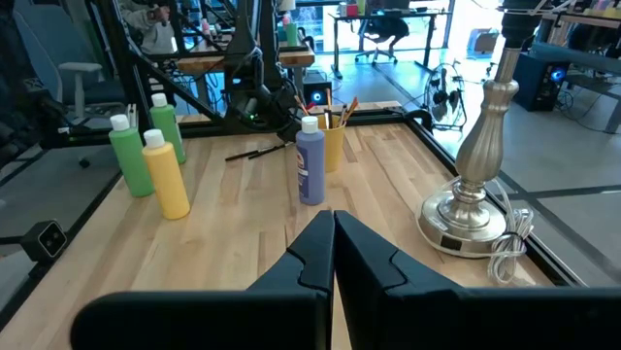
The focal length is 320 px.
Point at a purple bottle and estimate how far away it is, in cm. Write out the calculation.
Pixel: (309, 137)
Opposite edges: (298, 160), (324, 160)
Size in pixels = 324 − 298 = 26 px
Physical size ≈ 4.6 cm
Distance from the camera = focal length × physical size / size in pixels = 320 × 4.6 / 26 = 56.6 cm
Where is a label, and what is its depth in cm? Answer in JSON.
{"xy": [303, 160], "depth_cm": 55.2}
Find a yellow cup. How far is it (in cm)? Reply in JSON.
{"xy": [335, 134], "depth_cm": 64.1}
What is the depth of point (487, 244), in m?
0.45
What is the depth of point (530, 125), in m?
2.83
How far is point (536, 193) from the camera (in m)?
1.96
